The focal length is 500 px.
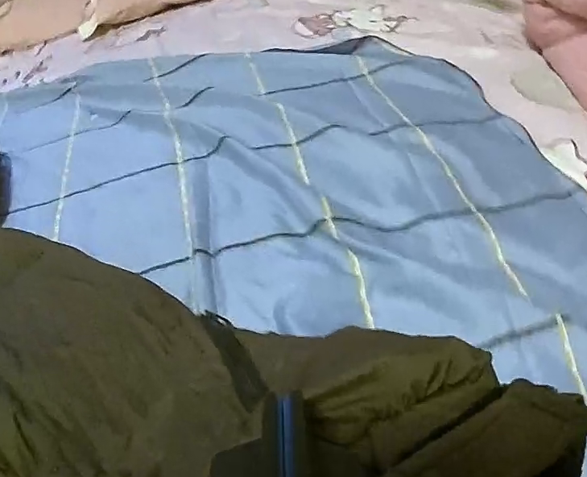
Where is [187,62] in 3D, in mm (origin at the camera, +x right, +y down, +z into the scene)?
(-181, -305, 807)

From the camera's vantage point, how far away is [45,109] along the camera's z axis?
0.766 m

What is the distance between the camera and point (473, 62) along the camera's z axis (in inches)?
28.82

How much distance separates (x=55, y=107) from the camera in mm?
768

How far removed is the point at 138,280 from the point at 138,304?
0.113ft

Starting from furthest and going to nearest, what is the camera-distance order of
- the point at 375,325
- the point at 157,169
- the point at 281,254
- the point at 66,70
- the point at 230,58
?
the point at 66,70
the point at 230,58
the point at 157,169
the point at 281,254
the point at 375,325

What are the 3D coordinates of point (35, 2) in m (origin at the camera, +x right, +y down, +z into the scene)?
(-0.719, -0.681, 1.155)

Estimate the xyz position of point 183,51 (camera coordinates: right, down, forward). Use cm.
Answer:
(-20.5, -35.8, 88.3)

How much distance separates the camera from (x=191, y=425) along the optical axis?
0.305m

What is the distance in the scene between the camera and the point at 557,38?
0.707 meters

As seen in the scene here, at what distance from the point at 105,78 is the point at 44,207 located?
353mm

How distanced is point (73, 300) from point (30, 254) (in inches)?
4.01

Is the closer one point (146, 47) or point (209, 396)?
point (209, 396)

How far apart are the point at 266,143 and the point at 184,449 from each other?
15.21 inches

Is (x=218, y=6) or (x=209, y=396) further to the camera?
(x=218, y=6)

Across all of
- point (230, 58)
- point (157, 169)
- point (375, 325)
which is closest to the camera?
point (375, 325)

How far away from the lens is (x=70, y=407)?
291mm

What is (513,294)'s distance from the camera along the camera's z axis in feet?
1.325

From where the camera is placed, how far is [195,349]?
0.353 m

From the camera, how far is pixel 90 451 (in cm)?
27.2

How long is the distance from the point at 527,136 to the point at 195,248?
1.407 feet

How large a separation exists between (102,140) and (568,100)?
26.99 inches

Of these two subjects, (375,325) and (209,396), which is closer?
(209,396)
